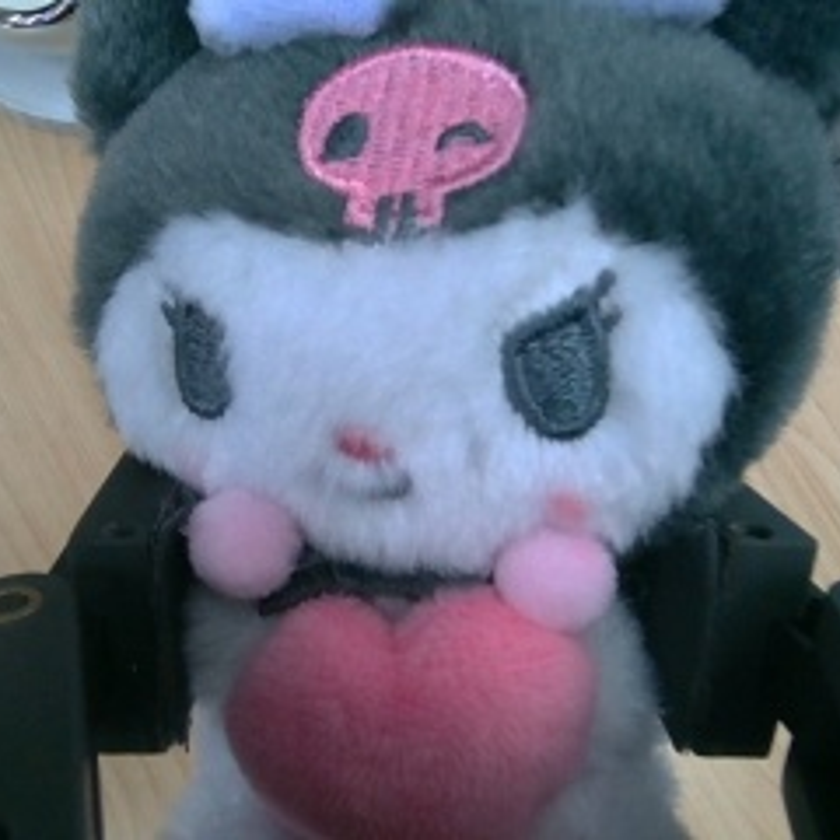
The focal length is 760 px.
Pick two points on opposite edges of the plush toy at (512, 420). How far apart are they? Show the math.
Real size ≈ 6.6 cm
Opposite edges: (113, 420), (782, 420)
Size in pixels = 782 - 113 = 669 px
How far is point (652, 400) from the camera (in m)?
0.07
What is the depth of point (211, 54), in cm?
7.1
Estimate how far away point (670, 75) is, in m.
0.06
